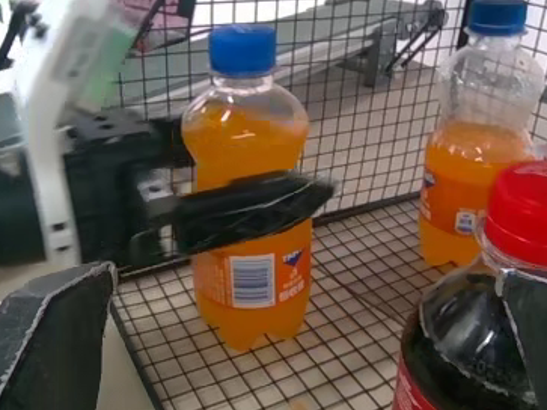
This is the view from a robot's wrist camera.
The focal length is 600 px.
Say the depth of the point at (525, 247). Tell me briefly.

The point at (525, 247) sits about 149 millimetres away.

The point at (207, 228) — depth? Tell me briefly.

Around 236 millimetres.

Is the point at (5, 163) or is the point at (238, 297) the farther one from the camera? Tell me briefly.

The point at (238, 297) lies farther out.

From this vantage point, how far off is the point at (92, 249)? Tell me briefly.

219 millimetres or so.

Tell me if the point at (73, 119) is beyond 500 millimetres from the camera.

no

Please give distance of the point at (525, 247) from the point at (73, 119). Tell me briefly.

approx 160 millimetres

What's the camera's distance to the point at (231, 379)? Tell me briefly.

Looks like 294 millimetres.

